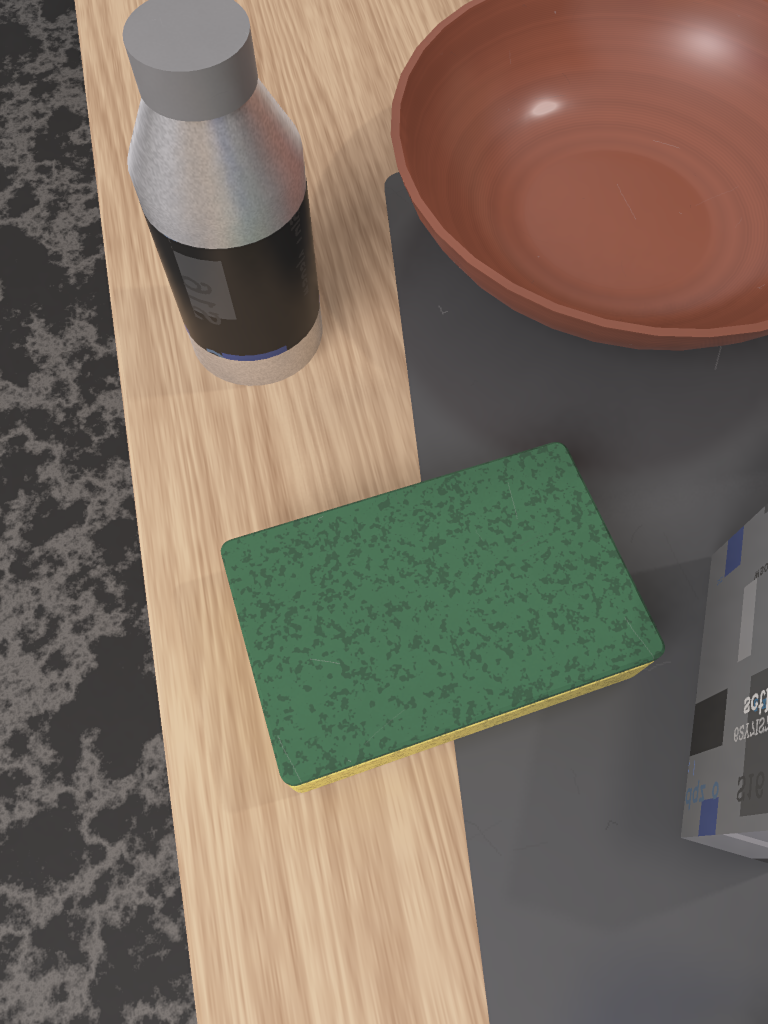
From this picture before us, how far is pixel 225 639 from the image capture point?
236 mm

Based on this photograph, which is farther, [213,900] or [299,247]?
[299,247]

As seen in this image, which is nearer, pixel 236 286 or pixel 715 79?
pixel 236 286

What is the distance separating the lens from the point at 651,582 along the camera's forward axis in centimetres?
24.4

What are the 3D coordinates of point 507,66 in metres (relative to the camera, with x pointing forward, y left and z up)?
(0.311, -0.050, 0.181)

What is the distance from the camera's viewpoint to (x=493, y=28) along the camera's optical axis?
0.993 ft

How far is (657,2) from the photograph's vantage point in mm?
308

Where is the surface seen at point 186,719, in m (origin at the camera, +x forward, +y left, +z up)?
(0.226, 0.058, -0.061)

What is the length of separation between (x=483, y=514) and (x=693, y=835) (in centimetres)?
10.2

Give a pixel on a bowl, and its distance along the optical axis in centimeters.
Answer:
(598,162), 31.5 centimeters

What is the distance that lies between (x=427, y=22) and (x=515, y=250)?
0.481ft

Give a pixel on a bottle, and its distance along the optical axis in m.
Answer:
(223,191), 0.200 m

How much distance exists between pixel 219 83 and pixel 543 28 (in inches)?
7.52

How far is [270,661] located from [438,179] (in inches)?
7.57

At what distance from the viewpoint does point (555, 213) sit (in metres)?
0.30

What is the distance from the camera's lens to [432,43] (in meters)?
0.28

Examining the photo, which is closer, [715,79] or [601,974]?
[601,974]

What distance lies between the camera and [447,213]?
285mm

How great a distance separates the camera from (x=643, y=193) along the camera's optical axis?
308 millimetres
